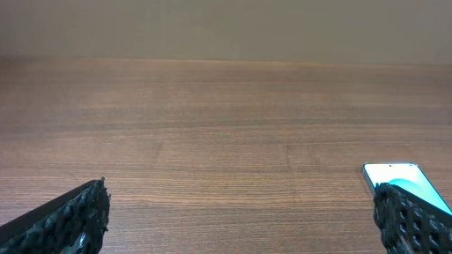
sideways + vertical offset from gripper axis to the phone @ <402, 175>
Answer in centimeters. Right 18.3 cm / down 15.9 cm.
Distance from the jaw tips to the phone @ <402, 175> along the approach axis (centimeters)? 19.0 cm.
